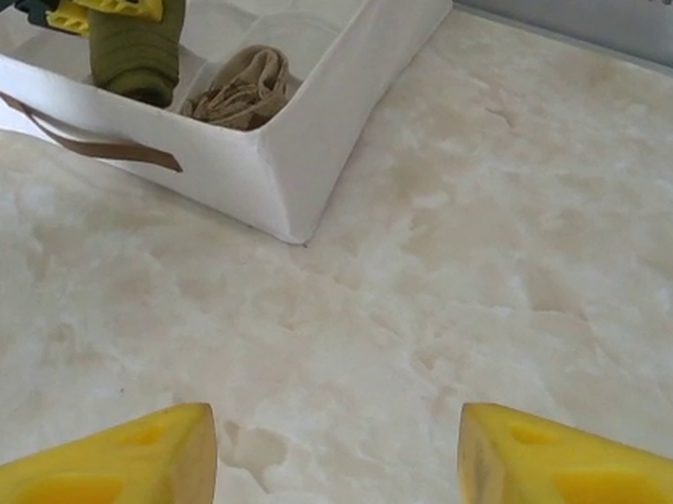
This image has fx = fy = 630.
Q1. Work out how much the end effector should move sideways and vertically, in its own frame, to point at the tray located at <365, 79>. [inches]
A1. right by 0.9, down by 1.8

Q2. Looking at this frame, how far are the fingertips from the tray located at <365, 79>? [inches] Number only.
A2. 14.6

